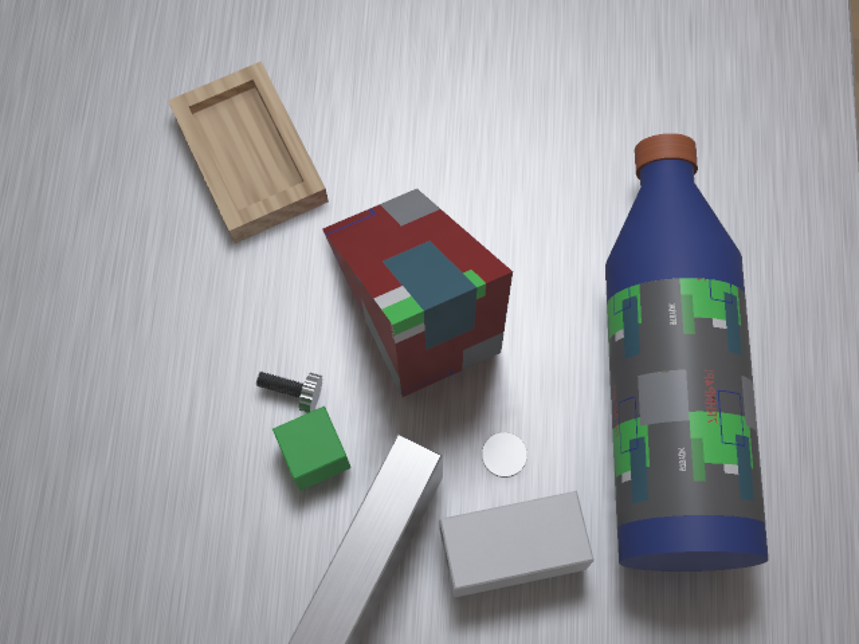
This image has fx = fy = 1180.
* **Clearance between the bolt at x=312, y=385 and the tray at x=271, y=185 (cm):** 7.4 cm
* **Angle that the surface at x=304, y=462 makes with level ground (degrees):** 0°
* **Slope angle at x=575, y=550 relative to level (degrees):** 0°
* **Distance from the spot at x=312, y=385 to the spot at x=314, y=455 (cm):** 3.6 cm
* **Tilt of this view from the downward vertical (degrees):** 19°
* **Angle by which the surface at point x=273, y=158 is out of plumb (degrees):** 90°
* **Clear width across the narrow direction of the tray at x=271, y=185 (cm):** 3.6 cm
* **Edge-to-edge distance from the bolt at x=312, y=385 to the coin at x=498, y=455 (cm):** 8.4 cm
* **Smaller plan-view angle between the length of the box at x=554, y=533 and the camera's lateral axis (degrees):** 12°
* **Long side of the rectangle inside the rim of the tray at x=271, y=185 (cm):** 6.6 cm
